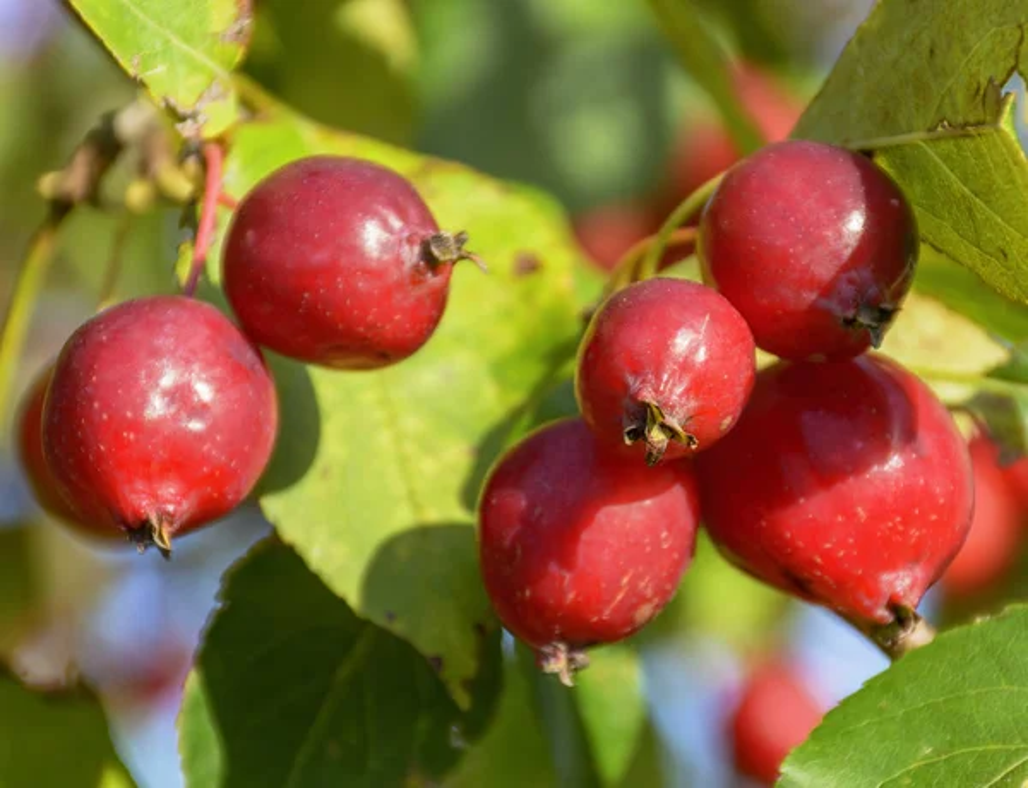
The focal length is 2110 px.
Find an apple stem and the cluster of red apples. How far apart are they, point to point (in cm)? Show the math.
Apple stem: at (206, 214), depth ≈ 19.7 cm
Cluster of red apples: at (737, 429), depth ≈ 18.4 cm
Gap across the image ≈ 5.2 cm
Depth gap = 19.7 − 18.4 = 1.3 cm
Straight-line distance = √(gap across the image² + depth gap²) = √(5.2² + 1.3²) = 5.4 cm
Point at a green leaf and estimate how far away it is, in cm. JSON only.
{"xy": [422, 408], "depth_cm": 20.9}
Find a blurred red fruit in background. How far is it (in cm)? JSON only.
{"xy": [987, 525], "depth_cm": 28.9}
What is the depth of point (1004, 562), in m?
0.299
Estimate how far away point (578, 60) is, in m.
0.346
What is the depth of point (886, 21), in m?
0.193
